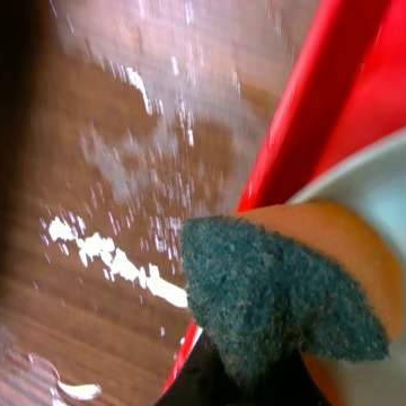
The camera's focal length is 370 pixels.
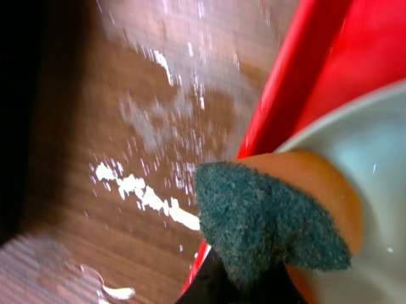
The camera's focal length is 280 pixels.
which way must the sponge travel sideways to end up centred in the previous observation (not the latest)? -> left
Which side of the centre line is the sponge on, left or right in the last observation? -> right
